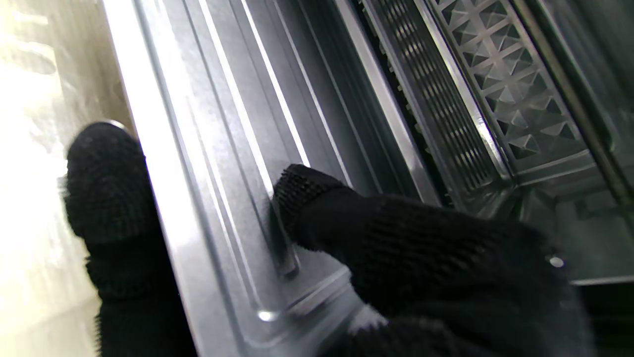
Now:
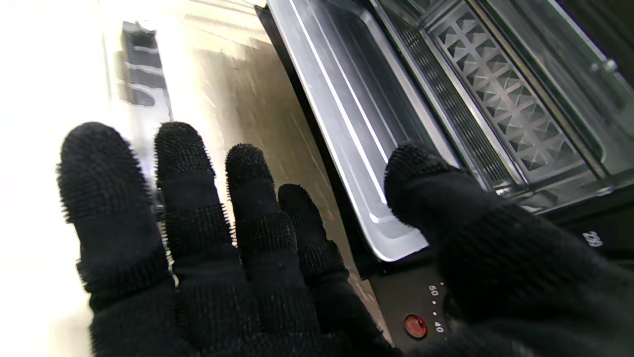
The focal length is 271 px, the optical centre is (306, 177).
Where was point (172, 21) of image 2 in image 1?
out of view
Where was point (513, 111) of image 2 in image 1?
[506, 81]
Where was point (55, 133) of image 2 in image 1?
out of view
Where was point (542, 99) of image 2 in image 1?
[545, 66]
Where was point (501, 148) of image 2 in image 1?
[487, 128]
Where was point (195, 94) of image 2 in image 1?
[15, 74]
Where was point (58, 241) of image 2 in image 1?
out of view
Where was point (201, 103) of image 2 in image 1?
[28, 89]
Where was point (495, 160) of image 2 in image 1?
[477, 144]
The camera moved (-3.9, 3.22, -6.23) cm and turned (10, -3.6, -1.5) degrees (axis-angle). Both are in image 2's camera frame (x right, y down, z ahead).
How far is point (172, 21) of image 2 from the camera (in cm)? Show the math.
Same point in image 1: out of view, so can't triangulate
Depth by eye ≈ 20.6 cm
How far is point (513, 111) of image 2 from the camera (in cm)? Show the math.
Same point in image 1: (506, 81)
Lens distortion: small
With the camera's turn undone = (506, 81) rotated by (-10, 3.6, 1.5) degrees = (526, 134)
Parallax in y = 134 - 111 = 23 px
Pixels from centre = 134 - 177 = -43 px
Depth = (focal length · move down - pixels from centre · move ahead) / parallax = (271 · 3.22 - (-43) · (-6.23)) / 23 = (872.62 - 267.89) / 23 = 604.73 / 23 = 26.3 cm
